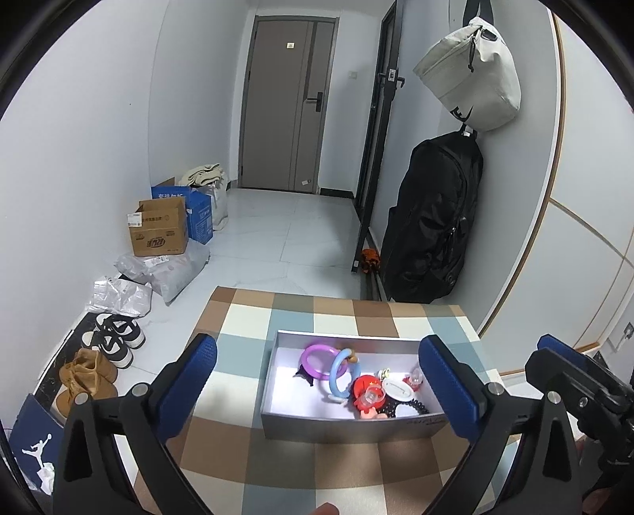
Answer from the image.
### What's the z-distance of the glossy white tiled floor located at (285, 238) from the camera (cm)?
154.5 centimetres

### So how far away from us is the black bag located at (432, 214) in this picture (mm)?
483 millimetres

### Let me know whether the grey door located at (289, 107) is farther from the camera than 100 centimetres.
yes

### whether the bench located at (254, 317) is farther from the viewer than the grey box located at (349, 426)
yes

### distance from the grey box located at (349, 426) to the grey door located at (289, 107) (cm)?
255.2 centimetres

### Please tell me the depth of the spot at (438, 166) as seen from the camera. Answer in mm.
455 millimetres

